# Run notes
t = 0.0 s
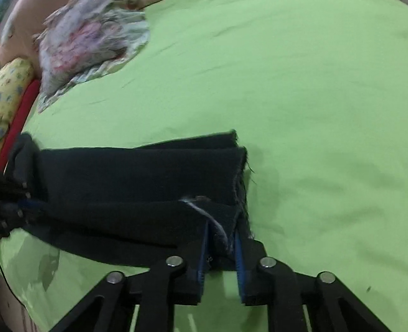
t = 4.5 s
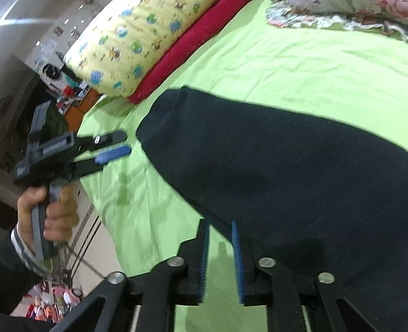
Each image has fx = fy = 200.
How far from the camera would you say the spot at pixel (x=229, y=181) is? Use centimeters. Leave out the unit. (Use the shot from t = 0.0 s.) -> 10.6
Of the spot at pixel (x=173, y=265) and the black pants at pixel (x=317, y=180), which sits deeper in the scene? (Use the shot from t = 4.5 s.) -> black pants at pixel (x=317, y=180)
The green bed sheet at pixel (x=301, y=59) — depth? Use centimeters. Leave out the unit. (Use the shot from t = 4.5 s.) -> 22.1
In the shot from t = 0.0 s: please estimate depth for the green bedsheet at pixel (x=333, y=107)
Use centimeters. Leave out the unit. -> 13.1
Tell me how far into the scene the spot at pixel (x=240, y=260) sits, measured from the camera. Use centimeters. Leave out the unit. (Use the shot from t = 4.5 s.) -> 8.0
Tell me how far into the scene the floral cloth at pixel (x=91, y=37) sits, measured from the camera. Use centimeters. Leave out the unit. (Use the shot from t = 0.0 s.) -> 30.4
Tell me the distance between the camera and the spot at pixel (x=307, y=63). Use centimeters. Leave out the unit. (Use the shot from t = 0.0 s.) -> 16.0
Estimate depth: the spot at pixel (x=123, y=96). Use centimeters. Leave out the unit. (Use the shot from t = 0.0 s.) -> 26.1
